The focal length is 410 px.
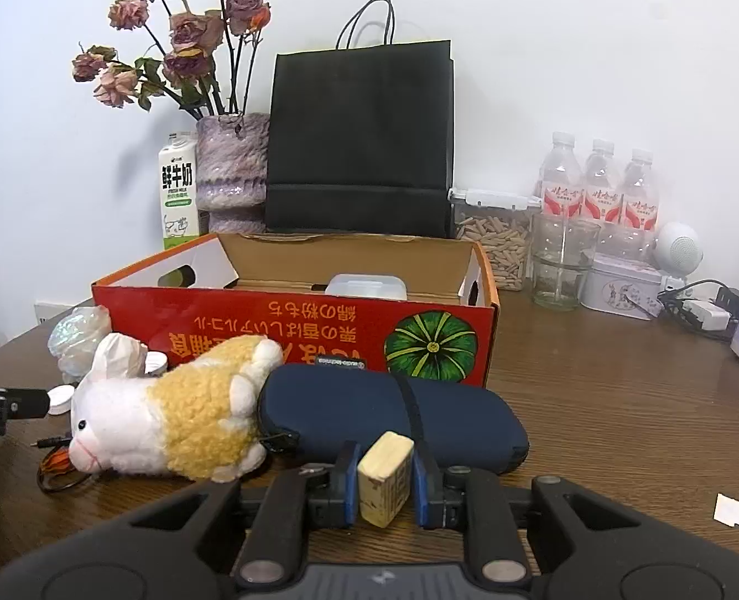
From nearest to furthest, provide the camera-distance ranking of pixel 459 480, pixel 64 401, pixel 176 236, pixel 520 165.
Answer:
pixel 459 480 < pixel 64 401 < pixel 520 165 < pixel 176 236

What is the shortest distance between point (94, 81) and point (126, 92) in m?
0.447

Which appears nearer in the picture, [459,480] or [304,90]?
[459,480]

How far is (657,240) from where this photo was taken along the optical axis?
0.497 metres

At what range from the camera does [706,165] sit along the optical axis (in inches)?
18.62

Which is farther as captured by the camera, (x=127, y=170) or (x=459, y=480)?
(x=127, y=170)

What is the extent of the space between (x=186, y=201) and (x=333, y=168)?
10.96 inches

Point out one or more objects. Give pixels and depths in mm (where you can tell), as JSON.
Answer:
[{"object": "glass", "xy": [559, 264]}, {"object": "navy pouch", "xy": [396, 413], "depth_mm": 191}, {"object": "cream mahjong tile", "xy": [385, 477], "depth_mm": 118}, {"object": "open red cardboard box", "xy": [296, 325], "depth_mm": 274}, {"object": "pellet container", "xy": [495, 242], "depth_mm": 515}]

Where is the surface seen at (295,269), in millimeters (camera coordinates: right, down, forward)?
(-93, -40, 512)

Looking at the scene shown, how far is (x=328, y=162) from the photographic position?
546 millimetres

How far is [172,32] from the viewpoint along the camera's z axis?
1.409 feet

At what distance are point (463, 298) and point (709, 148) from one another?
509 millimetres

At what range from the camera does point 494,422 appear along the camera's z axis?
0.205 meters

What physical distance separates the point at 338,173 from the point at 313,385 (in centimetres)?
40.8

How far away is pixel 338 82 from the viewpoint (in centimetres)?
51.1

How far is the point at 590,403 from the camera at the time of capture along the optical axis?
27.1 centimetres

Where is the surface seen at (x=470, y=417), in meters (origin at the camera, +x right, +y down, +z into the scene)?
(0.052, 0.060, 0.202)

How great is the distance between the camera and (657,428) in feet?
0.770
